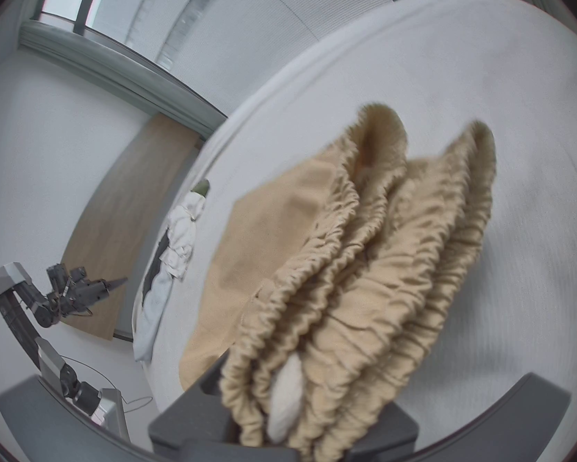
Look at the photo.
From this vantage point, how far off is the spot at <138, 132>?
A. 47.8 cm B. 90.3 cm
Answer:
B
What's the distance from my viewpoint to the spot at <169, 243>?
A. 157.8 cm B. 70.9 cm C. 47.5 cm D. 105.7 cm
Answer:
C
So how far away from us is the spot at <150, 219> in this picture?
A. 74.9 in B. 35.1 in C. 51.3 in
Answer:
B
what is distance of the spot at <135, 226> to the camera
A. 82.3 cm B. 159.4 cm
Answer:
A
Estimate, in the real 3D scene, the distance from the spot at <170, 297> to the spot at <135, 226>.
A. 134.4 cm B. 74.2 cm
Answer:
B
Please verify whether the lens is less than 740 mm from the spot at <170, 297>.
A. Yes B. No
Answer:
A
